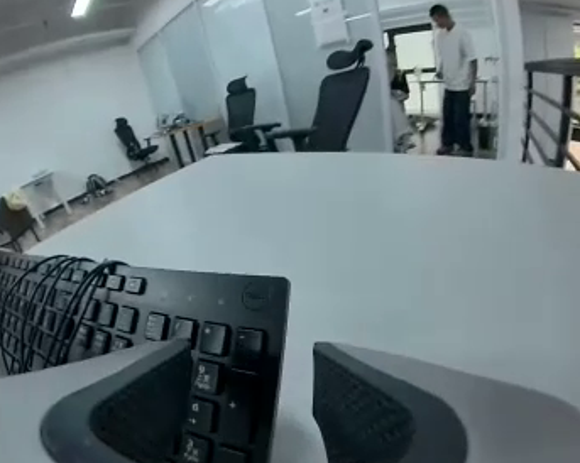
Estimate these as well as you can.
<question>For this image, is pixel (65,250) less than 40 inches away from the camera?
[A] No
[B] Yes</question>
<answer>B</answer>
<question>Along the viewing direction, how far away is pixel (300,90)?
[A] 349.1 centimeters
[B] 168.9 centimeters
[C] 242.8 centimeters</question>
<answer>C</answer>
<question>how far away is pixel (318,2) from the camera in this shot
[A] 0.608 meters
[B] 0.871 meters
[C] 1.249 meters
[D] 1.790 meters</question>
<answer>D</answer>
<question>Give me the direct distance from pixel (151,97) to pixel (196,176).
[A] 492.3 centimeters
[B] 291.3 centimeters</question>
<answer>A</answer>
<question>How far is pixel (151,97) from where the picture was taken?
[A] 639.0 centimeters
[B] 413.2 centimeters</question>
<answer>B</answer>
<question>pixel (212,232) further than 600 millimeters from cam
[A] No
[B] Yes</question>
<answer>A</answer>
